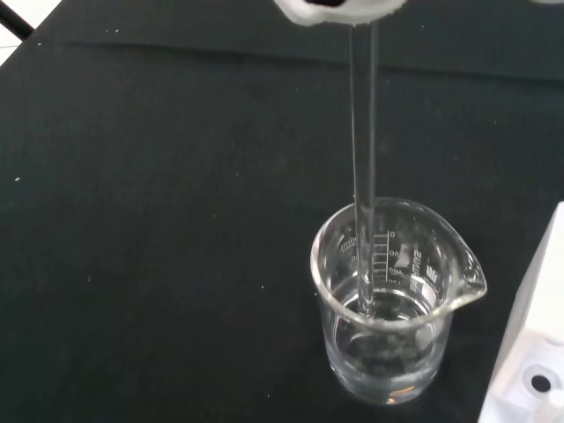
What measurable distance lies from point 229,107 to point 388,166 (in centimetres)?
14.7

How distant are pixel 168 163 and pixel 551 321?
0.970 ft

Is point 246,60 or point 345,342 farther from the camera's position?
point 246,60

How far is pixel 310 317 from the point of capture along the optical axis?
328 mm

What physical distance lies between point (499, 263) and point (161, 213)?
0.760ft

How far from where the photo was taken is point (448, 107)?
0.427 meters

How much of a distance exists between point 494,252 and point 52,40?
465 millimetres

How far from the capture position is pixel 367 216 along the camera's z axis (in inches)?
10.16

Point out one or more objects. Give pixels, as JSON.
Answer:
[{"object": "thin glass rod", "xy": [361, 168]}]

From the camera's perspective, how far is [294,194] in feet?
1.279

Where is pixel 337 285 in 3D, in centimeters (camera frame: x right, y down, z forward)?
(2.8, 3.9, 28.5)

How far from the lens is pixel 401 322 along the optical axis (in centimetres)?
21.8

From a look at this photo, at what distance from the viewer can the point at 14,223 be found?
0.403 metres

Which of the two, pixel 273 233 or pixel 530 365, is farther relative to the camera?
pixel 273 233

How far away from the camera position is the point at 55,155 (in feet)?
1.455

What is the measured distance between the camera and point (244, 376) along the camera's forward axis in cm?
31.0

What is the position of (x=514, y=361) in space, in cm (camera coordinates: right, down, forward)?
(10.6, 6.9, 25.1)

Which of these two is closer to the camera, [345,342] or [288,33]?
[345,342]
